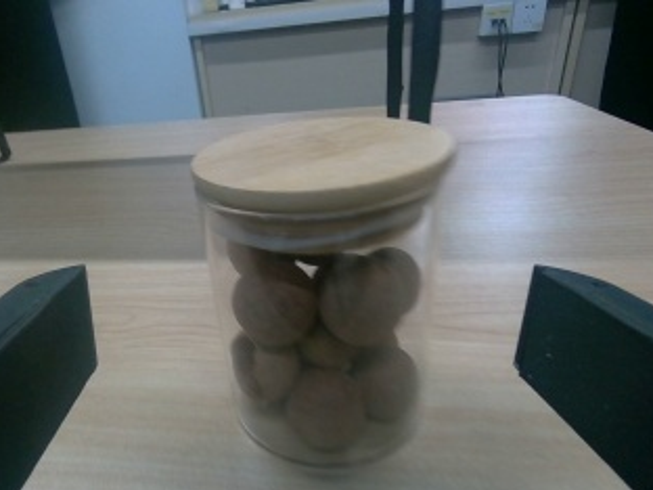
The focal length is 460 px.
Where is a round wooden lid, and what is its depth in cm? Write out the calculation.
Location: (323, 164)
Endpoints: (193, 172), (450, 158)
Apparent size = √((450 - 193)² + (172 - 158)²) = 257 px
True size ≈ 6.7 cm
Distance from the camera = focal length × true size / apparent size = 460 × 6.7 / 257 = 12.0 cm
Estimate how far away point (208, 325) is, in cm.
21.0
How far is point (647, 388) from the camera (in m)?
0.067
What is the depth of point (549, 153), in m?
0.388
